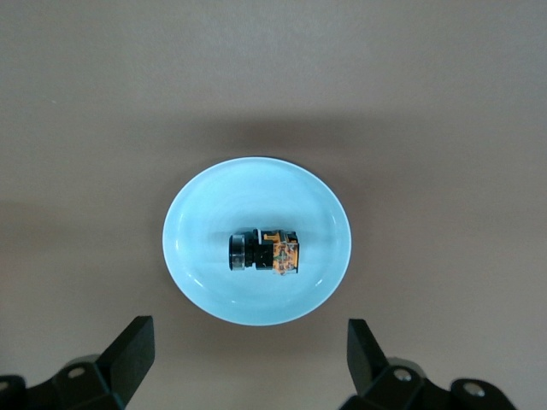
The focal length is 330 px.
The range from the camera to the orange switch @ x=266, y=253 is 0.31 m.
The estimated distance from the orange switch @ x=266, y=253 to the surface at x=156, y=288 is 0.14 m.
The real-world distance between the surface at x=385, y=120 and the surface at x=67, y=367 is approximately 0.29 m.
